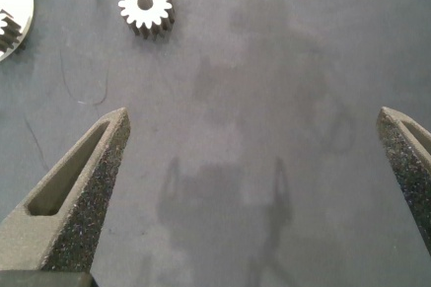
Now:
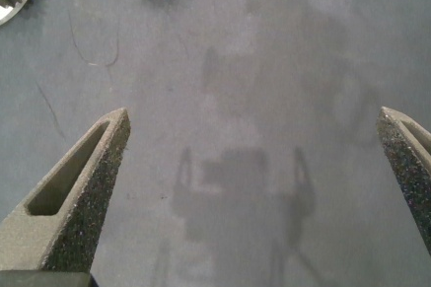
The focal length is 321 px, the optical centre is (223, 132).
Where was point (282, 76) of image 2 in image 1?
[261, 121]
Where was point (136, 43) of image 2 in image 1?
[124, 85]
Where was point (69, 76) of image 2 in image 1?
[57, 113]
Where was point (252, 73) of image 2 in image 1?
[233, 118]
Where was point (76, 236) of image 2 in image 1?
on the gripper
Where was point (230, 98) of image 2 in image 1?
[211, 140]
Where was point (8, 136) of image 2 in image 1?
out of view
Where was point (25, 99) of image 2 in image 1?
[11, 133]
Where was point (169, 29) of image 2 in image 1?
[156, 72]
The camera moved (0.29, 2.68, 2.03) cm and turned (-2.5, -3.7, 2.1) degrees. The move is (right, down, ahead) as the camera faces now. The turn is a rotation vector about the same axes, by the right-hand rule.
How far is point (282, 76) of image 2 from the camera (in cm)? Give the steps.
Same point in image 1: (261, 121)
Lens distortion: small
Corrected for the turn = (261, 121) rotated by (2.5, 3.7, -2.1) degrees = (282, 105)
Disparity in y = 105 - 76 = 29 px
Pixels from centre = 105 - 132 = -27 px
Depth = (focal length * move down - pixels from centre * move ahead) / disparity = (321 * 2.68 - (-27) * 2.03) / 29 = (860.28 - (-54.81)) / 29 = 915.09 / 29 = 31.6 cm
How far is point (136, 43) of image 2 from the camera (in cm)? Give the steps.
Same point in image 1: (124, 85)
Lens distortion: small
Corrected for the turn = (124, 85) rotated by (2.5, 3.7, -2.1) degrees = (144, 75)
Disparity in y = 75 - 43 = 32 px
Pixels from centre = 75 - 132 = -57 px
Depth = (focal length * move down - pixels from centre * move ahead) / disparity = (321 * 2.68 - (-57) * 2.03) / 32 = (860.28 - (-115.71)) / 32 = 975.99 / 32 = 30.5 cm
